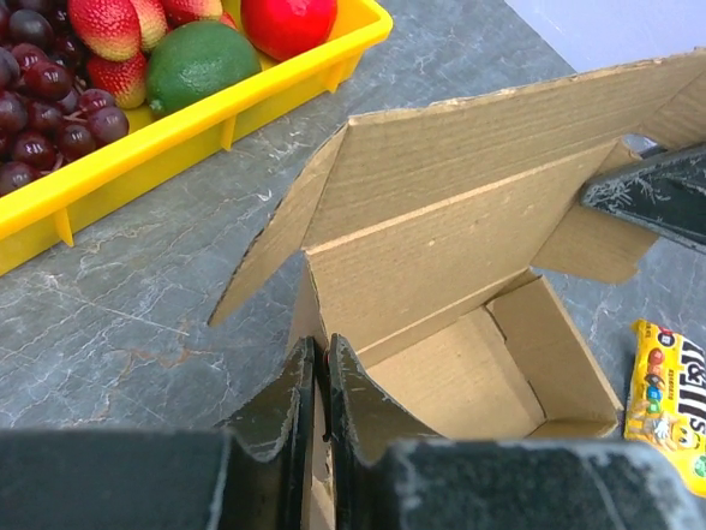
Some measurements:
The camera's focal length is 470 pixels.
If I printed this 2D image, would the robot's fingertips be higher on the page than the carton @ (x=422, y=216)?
no

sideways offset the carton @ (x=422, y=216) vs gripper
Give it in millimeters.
right: 33 mm

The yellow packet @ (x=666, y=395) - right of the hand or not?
yes

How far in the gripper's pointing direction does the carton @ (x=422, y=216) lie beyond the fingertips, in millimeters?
37 mm

